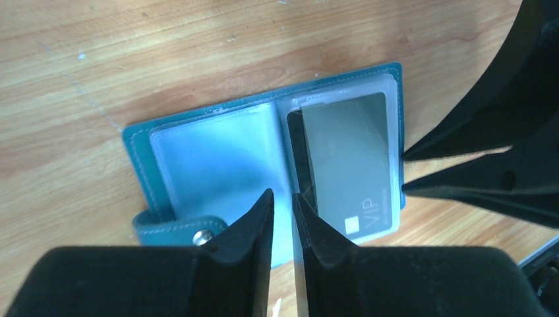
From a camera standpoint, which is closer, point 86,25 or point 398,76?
point 86,25

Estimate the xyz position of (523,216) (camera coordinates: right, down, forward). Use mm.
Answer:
(125, 29, 146)

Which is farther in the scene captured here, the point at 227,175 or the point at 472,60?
the point at 472,60

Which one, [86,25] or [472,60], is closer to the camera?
[86,25]

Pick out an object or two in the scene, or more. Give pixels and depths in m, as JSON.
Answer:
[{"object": "open blue wallet", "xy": [136, 152], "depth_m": 0.129}, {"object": "grey card", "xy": [349, 158], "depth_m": 0.157}]

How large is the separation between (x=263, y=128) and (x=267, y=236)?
2.48 inches

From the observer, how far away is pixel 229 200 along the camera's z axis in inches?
5.87

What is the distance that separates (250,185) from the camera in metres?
0.152

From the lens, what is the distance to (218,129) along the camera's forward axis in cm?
13.9

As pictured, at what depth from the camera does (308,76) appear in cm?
15.8

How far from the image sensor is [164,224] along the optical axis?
12.8cm

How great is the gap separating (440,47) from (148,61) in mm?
180

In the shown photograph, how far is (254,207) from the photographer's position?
0.392ft

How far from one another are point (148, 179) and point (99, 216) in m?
0.031

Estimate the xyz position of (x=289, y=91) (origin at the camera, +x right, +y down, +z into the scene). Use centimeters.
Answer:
(0.3, -3.8, 15.4)

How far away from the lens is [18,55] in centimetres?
11.0

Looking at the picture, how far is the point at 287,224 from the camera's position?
0.543 feet

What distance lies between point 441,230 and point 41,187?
0.894ft
